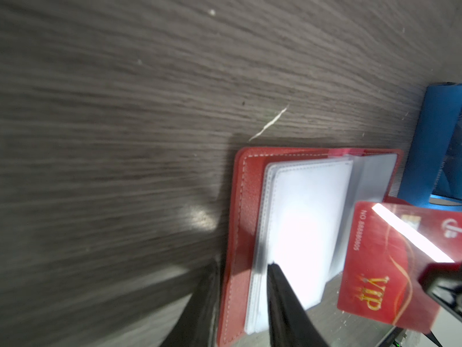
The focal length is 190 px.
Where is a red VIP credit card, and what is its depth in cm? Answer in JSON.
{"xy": [402, 237], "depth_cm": 10.8}
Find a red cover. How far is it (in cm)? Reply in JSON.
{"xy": [252, 159], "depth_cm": 8.4}
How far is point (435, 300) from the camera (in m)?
0.10
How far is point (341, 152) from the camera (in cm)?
11.8
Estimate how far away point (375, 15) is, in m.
0.10
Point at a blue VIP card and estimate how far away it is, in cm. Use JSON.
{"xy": [460, 177], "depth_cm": 17.6}
